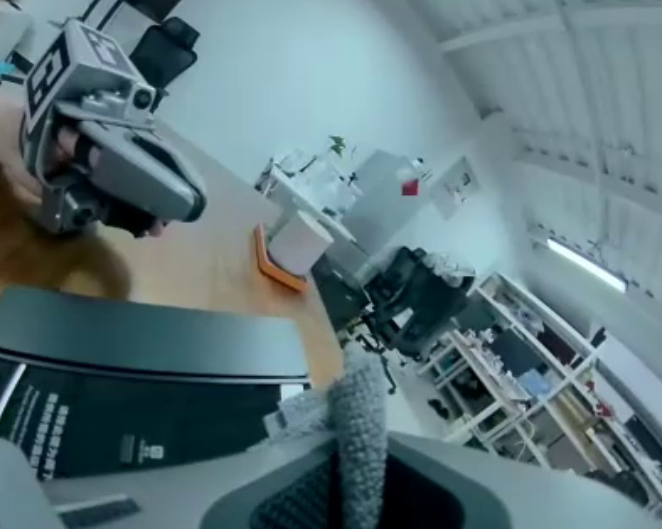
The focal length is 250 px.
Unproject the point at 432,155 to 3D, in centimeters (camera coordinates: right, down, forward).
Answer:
(109.9, -125.1, 264.1)

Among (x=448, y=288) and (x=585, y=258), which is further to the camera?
(x=585, y=258)

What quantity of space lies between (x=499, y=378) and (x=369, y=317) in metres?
1.514

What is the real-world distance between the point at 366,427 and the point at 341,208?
1662 mm

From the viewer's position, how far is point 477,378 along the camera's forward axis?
318.0 centimetres

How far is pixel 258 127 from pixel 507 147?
289.7cm

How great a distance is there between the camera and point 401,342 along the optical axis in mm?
1798

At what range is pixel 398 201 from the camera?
2.360 m

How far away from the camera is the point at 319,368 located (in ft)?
1.120

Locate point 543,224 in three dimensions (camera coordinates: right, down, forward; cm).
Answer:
(329.0, -73.4, 319.4)

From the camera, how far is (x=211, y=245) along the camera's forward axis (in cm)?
39.7

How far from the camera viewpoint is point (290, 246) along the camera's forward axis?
1.523 feet

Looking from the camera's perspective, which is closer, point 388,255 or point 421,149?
point 421,149

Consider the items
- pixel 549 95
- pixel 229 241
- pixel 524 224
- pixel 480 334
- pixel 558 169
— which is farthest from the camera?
pixel 524 224

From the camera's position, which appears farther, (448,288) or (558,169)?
(558,169)

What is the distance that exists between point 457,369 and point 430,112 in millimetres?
3256

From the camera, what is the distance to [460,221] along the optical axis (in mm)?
3069

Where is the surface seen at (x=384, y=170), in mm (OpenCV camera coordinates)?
(479, -871, 2266)

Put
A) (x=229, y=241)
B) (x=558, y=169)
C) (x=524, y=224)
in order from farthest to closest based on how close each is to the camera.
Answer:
1. (x=524, y=224)
2. (x=558, y=169)
3. (x=229, y=241)

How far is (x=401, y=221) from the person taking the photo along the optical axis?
99.44 inches

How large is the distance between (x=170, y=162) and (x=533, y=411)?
143.69 inches

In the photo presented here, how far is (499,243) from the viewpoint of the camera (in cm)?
338.1

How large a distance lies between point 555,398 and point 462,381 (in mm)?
1419
